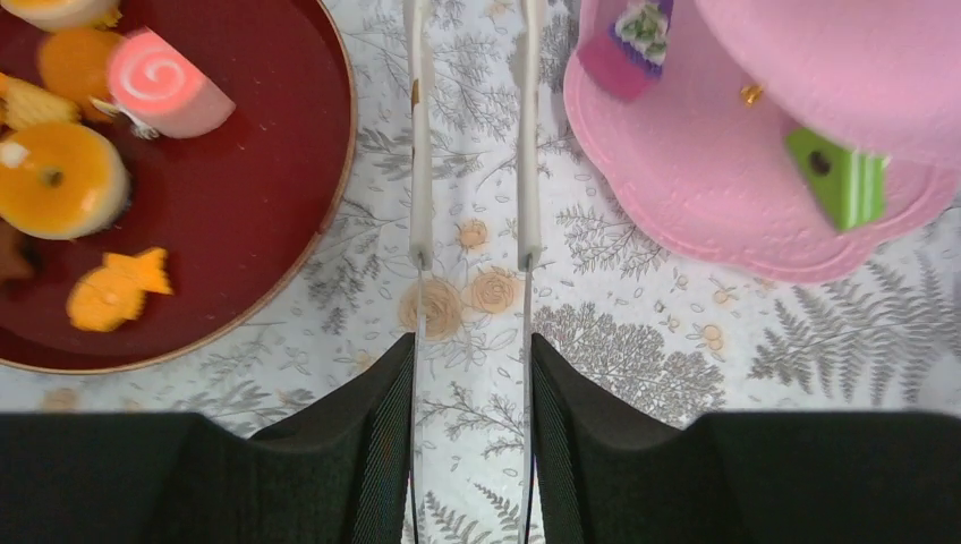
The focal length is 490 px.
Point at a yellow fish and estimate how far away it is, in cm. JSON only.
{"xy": [108, 295], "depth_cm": 28.7}
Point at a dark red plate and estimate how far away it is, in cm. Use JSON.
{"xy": [238, 189], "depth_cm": 31.5}
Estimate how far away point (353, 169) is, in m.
0.322
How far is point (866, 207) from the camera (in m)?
0.301
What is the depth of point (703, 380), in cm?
30.4
